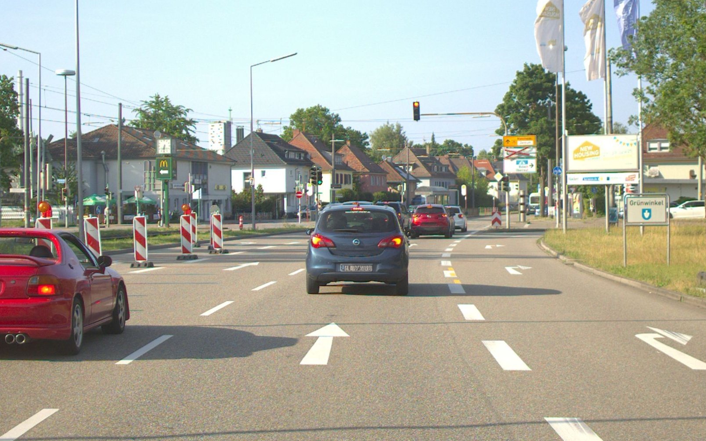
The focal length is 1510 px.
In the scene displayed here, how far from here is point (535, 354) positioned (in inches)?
604

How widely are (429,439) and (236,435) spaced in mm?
1255

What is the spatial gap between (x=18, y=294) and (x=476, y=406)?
4.44 metres

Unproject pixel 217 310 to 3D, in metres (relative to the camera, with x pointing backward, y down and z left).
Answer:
(-20.82, 1.24, 1.87)

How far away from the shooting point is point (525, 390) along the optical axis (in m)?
12.3

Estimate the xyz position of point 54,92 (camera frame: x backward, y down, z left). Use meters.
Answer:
(-67.37, -5.72, 13.37)

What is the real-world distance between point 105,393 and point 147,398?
1.42 ft

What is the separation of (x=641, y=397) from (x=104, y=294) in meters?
5.81

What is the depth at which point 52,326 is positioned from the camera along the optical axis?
13.4 meters

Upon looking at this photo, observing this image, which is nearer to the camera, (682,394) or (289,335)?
(682,394)

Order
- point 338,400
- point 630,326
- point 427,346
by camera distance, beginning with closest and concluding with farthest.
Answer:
point 338,400 < point 427,346 < point 630,326

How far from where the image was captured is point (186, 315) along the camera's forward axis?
19.9 m

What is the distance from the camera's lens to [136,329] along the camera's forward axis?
17.6 metres

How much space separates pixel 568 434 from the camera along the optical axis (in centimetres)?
1002

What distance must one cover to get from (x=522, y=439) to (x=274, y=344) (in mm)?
6470

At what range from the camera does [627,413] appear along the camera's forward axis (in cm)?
1106

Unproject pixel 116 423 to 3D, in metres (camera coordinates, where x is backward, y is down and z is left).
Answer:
(-10.32, 1.38, 1.62)

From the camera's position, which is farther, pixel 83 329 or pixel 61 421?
pixel 83 329

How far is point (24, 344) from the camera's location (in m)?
13.3

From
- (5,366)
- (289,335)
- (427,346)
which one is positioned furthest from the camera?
(289,335)

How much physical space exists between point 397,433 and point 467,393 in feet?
7.00

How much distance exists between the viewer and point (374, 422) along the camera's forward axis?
10462 millimetres

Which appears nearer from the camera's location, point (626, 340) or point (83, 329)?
point (83, 329)
